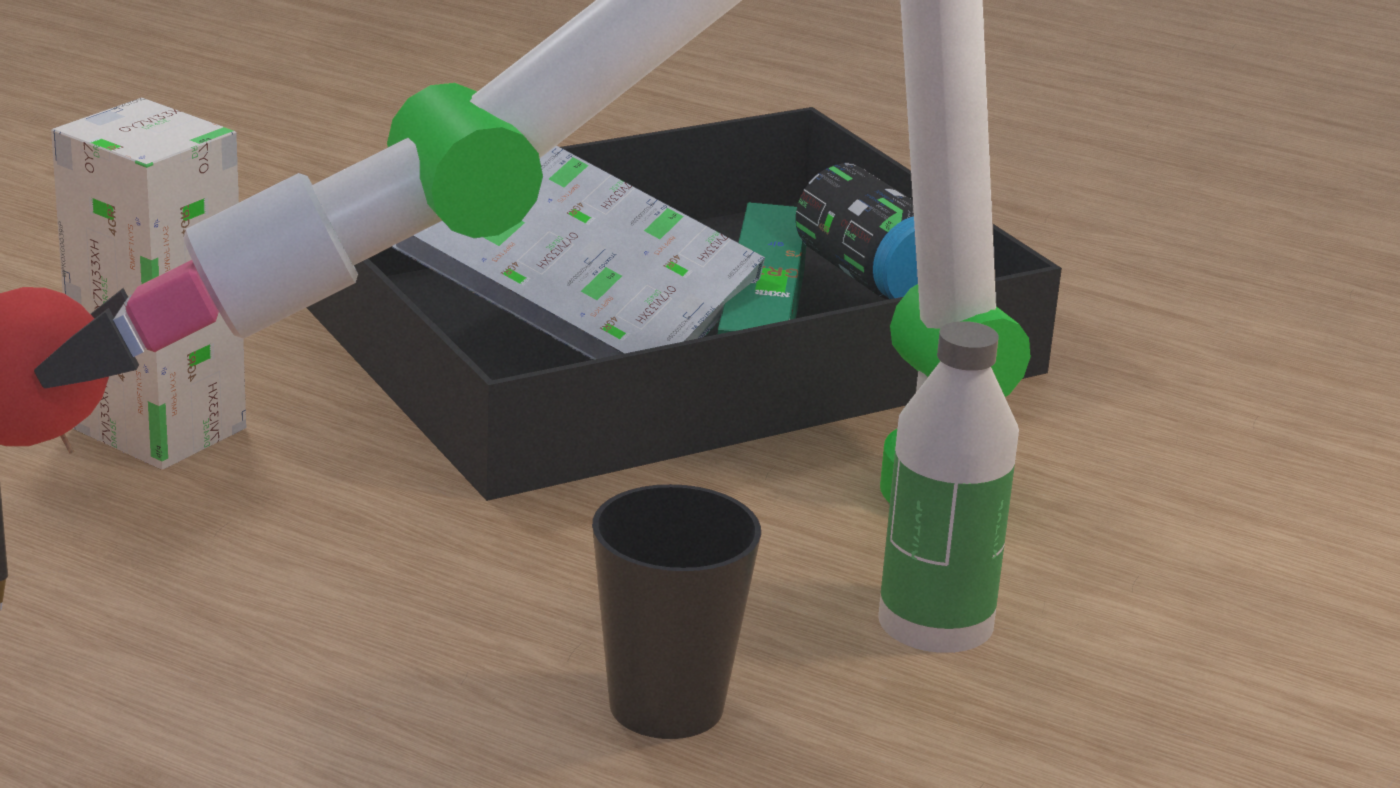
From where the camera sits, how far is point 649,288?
1559 mm

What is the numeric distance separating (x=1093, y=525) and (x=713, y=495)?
0.301 m

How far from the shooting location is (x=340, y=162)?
187.4 centimetres

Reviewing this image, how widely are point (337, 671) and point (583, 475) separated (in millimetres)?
240

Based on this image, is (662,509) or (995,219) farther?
(995,219)

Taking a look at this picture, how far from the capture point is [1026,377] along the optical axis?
1.619 metres

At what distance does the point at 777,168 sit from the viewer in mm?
1823

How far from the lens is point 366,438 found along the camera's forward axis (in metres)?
1.501

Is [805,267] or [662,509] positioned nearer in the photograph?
[662,509]

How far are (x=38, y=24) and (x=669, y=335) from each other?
0.826m

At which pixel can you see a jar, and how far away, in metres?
(861, 228), 1.599 metres

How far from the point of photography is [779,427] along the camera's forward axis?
60.29 inches

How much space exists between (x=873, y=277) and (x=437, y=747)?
504 millimetres

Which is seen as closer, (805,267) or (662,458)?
(662,458)

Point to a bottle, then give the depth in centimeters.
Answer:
[950,499], 128.6 centimeters

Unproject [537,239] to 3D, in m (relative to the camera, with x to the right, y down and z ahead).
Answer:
(-0.102, -0.097, 1.574)

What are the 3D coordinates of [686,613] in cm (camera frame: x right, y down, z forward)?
(-0.6, 10.5, 120.2)

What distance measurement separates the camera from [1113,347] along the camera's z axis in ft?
5.466

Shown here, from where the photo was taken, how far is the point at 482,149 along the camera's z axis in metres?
1.171
